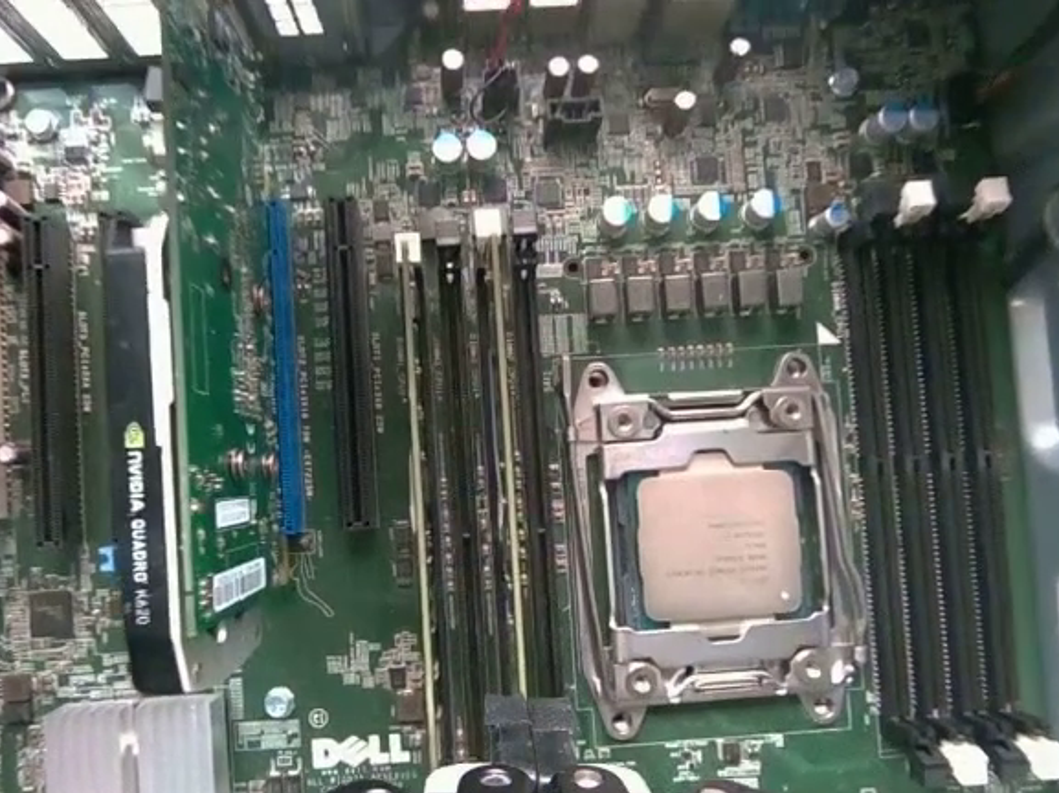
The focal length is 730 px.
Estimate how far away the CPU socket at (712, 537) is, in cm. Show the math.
Real span: about 8.3 cm
Edges: (701, 394), (726, 700)
Span in pixels = sqrt((726 - 701)^2 + (700 - 394)^2) = 307 px
Depth = focal length * real span / span in pixels = 730 * 8.3 / 307 = 19.7 cm
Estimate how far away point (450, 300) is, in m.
0.199
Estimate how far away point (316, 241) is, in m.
0.204
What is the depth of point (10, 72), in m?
0.201
